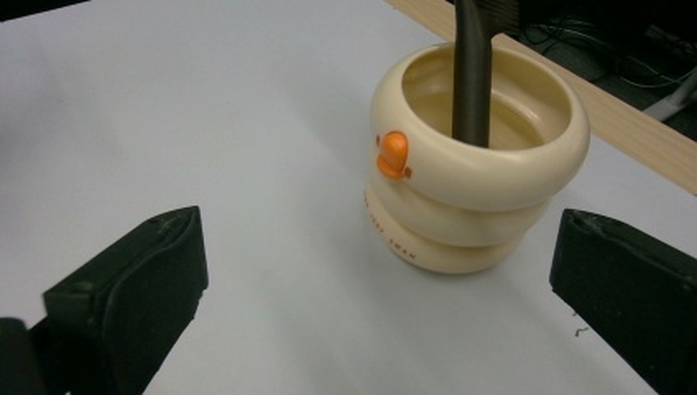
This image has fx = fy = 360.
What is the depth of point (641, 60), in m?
1.507
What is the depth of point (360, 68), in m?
0.341
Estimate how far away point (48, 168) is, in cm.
26.3
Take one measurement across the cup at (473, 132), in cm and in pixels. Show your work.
True span ≈ 12.2 cm
Opposite edges: (385, 240), (533, 60)
Span in the image = √((533 − 385)² + (240 − 60)²) = 233 px
